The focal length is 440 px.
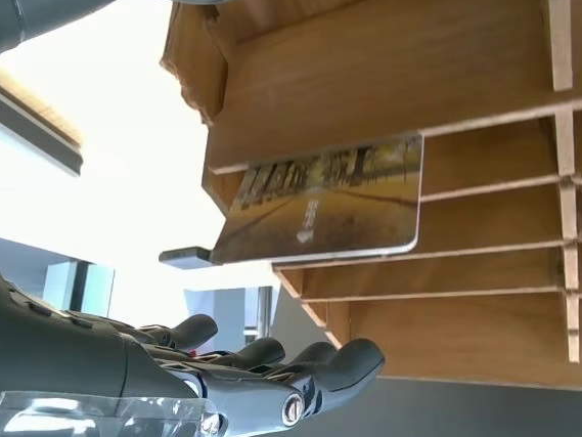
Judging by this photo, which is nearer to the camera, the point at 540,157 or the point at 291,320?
the point at 540,157

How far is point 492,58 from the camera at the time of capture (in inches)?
4.66

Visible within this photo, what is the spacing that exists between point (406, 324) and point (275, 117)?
0.449ft

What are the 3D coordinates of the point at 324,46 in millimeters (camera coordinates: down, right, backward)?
(-57, 11, -148)

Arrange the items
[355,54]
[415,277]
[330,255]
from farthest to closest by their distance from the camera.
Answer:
[415,277] → [355,54] → [330,255]

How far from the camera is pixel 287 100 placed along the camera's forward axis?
0.147 meters

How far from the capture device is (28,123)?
0.880 feet

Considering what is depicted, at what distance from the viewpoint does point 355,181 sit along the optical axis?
0.121m

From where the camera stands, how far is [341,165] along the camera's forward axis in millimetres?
129

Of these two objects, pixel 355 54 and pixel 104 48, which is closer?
pixel 355 54

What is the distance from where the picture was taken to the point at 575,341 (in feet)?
0.580

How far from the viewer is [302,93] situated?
0.145m

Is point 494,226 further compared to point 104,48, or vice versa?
point 104,48

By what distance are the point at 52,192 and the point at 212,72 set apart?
0.302 metres

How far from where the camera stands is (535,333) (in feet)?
0.667

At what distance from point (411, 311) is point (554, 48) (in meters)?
0.156

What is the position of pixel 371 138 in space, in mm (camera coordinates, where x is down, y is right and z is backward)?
(-22, 23, -127)

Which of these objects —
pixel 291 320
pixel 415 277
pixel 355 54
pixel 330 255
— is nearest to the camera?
pixel 330 255

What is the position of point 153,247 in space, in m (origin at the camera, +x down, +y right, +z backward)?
(0.036, -0.173, -0.548)

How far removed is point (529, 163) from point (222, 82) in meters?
0.108

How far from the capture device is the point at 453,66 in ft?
0.403

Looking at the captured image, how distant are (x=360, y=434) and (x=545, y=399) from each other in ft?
0.394

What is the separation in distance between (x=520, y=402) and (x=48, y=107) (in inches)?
13.66
